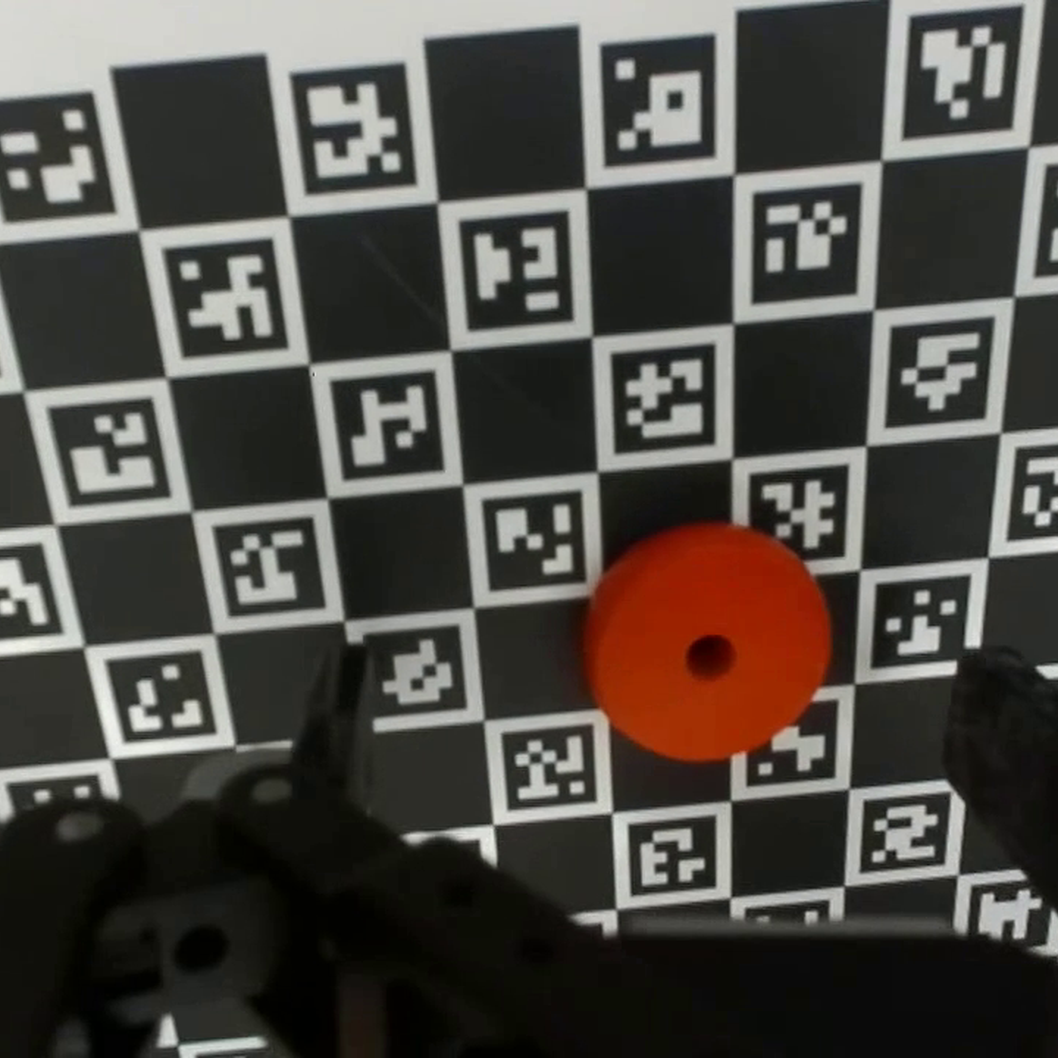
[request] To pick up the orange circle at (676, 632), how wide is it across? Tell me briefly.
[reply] Edge to edge, the orange circle at (676, 632) spans 37 mm.
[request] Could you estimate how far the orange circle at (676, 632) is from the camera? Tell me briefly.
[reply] The distance between the lens and the orange circle at (676, 632) is 158 mm.
